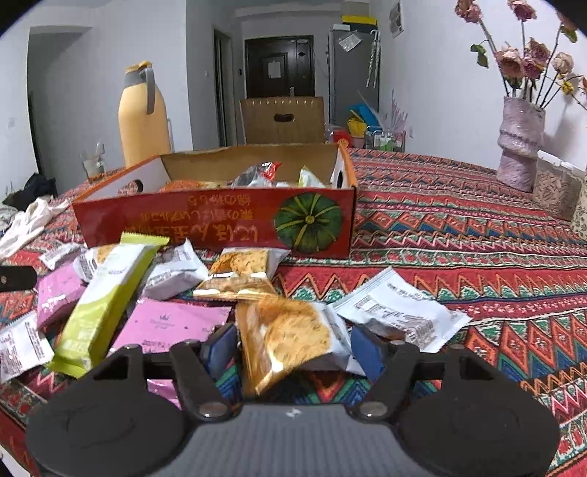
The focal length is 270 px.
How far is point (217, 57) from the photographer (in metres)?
2.760

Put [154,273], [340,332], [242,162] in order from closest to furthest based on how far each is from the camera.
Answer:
[340,332]
[154,273]
[242,162]

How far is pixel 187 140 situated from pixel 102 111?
1260mm

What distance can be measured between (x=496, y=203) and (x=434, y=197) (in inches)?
5.74

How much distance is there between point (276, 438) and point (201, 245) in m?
0.233

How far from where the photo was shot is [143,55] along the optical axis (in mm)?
1920

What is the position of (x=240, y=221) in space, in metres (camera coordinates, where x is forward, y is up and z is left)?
(0.235, 0.038, 0.048)

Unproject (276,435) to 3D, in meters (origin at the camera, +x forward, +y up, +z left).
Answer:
(0.049, -0.035, 0.004)

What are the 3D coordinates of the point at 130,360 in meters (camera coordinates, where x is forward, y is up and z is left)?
(0.073, -0.031, 0.053)

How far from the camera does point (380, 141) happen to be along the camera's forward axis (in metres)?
1.777

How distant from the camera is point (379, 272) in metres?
0.229

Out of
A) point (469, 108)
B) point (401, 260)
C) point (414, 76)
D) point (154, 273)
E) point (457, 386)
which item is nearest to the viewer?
point (457, 386)

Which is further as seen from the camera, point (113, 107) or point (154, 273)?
point (113, 107)

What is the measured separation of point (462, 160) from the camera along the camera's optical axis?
101.3 centimetres

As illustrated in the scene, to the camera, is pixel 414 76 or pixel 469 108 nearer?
pixel 469 108

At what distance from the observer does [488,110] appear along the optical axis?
28.67 inches

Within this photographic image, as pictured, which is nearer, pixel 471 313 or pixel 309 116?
pixel 471 313

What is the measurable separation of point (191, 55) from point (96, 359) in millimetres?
3129

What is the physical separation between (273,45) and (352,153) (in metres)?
4.494

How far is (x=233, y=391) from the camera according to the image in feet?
0.445

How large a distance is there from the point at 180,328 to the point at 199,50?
3361mm

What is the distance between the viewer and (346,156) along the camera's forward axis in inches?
12.05

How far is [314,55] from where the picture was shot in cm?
360.0
